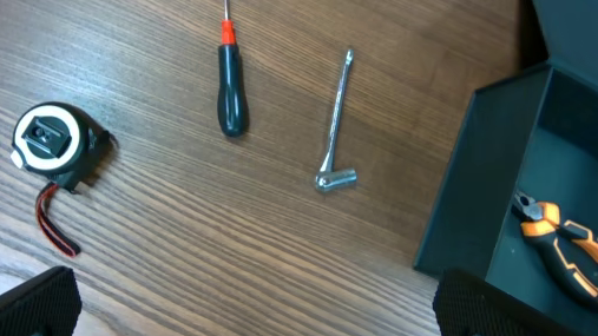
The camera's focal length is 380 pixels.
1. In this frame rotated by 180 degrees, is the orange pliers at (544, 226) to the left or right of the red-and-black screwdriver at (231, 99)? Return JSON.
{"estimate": "left"}
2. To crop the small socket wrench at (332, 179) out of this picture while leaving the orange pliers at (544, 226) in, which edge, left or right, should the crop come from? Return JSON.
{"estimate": "left"}
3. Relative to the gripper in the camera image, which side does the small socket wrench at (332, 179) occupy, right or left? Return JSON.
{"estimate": "right"}
